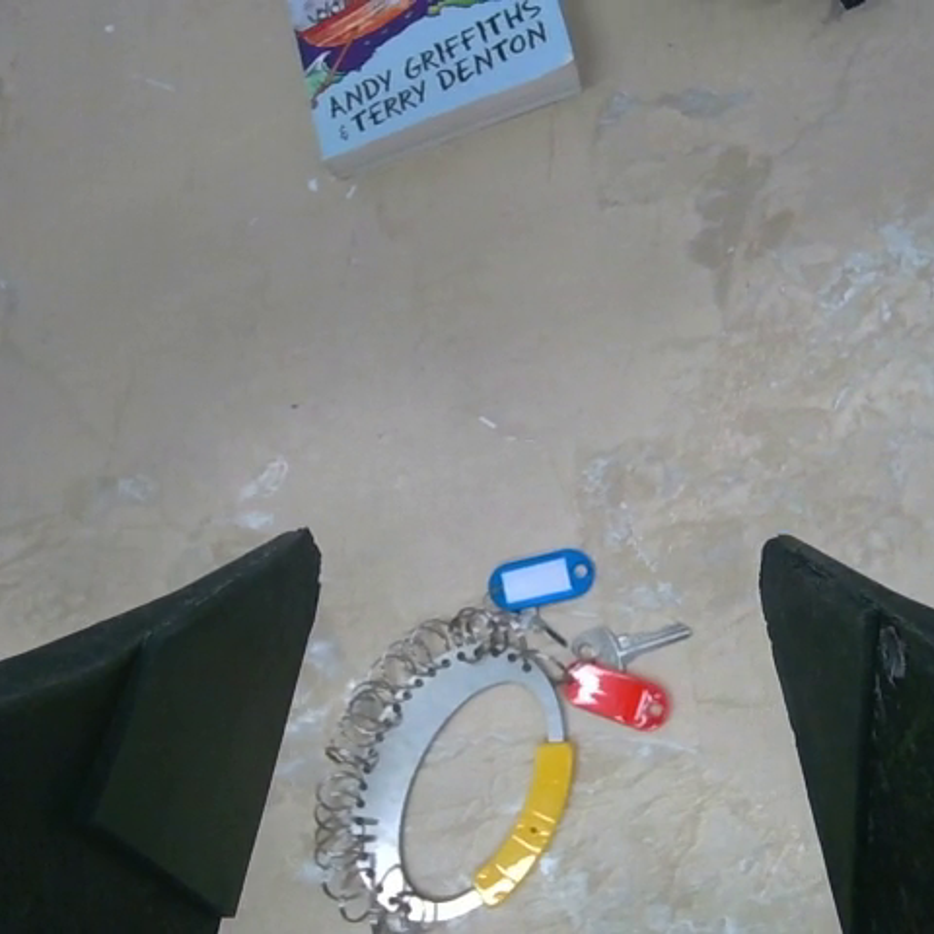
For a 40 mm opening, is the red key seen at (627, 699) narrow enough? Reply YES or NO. YES
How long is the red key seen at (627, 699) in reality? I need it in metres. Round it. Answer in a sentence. End to end, the red key seen at (627, 699) spans about 0.05 m.
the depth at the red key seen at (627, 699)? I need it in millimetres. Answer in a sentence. In this image, the depth of the red key seen at (627, 699) is roughly 337 mm.
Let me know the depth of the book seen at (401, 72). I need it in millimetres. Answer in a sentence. The book seen at (401, 72) has a depth from the camera of 366 mm.
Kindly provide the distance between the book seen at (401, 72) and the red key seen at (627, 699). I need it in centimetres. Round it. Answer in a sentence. Taking depth into account, the book seen at (401, 72) and the red key seen at (627, 699) are 31 cm apart.
